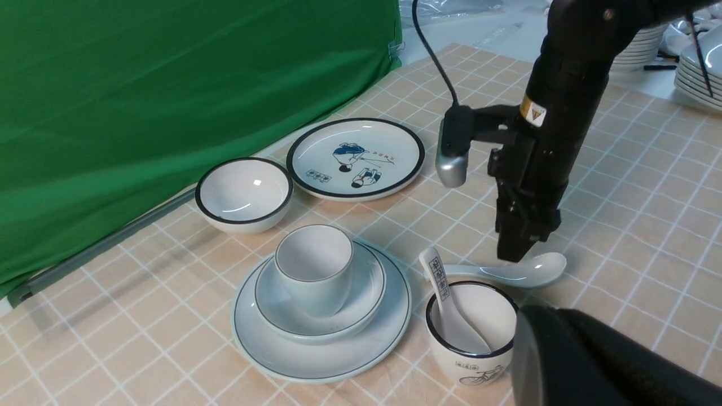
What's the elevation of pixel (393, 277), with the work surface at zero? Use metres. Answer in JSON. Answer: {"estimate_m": 0.016}
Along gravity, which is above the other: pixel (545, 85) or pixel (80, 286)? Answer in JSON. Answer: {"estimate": "pixel (545, 85)"}
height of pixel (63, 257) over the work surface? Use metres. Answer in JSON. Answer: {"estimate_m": 0.000}
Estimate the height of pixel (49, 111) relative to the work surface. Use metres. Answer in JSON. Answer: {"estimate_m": 0.163}
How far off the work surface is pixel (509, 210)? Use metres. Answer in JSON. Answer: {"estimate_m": 0.111}
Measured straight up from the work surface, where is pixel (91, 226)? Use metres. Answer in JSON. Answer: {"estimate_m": 0.018}
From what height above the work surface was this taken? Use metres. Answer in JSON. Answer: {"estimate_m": 0.422}
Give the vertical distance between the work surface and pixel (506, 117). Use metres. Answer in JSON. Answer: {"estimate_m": 0.187}
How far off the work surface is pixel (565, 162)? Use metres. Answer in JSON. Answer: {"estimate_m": 0.165}
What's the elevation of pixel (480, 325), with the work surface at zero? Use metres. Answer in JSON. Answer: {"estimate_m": 0.040}
